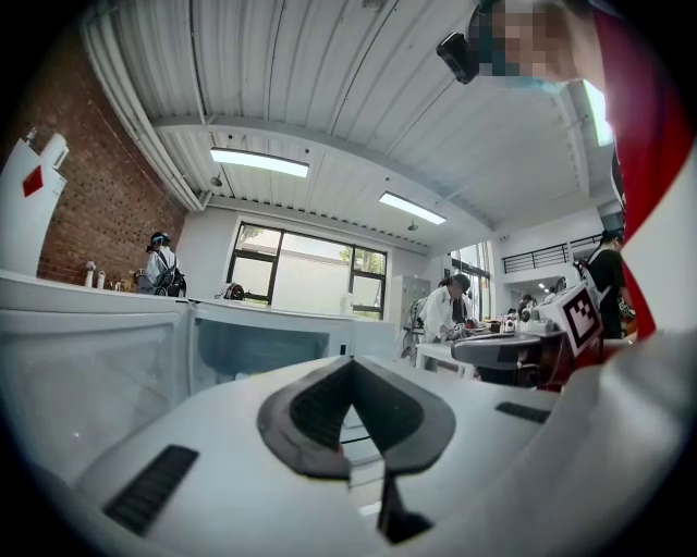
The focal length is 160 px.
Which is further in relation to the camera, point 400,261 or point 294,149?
point 400,261

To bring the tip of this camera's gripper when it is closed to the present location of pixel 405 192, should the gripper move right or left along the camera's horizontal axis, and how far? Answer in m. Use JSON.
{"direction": "right", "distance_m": 0.847}

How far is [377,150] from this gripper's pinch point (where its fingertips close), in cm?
213.0

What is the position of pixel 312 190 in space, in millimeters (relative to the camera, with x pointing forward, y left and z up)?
(2418, 587, 1383)

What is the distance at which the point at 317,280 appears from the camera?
329.8cm

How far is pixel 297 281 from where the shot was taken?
10.345 ft

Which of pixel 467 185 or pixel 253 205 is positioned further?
pixel 253 205

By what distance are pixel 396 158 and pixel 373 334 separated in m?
2.09

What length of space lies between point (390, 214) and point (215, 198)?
333.3cm

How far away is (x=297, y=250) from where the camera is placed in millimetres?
3223

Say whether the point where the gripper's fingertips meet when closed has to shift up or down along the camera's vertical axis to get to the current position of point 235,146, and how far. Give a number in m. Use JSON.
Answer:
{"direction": "up", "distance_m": 1.671}

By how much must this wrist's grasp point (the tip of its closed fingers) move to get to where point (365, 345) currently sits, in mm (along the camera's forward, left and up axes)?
(198, -25, -81)

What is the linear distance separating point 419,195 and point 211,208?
366.6cm

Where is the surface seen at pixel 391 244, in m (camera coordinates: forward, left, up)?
(3.755, -1.004, 0.779)

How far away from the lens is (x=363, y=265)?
12.124 ft

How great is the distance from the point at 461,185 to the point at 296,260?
10.122ft

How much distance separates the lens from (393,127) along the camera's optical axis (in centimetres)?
126.7

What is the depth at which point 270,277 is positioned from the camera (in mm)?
2930

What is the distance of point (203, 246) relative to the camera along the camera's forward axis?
2.32 metres

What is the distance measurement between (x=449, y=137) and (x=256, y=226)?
3363 mm

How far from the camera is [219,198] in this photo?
243.0 cm

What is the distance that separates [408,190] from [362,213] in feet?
3.40

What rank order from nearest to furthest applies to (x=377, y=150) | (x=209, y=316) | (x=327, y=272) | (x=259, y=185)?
(x=209, y=316), (x=377, y=150), (x=259, y=185), (x=327, y=272)

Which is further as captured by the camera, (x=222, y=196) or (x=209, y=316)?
(x=222, y=196)

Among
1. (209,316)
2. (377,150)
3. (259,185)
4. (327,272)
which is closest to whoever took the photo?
(209,316)

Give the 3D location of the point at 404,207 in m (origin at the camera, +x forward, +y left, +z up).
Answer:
(2.063, -0.754, 0.950)

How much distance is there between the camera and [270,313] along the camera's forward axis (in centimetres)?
25.5
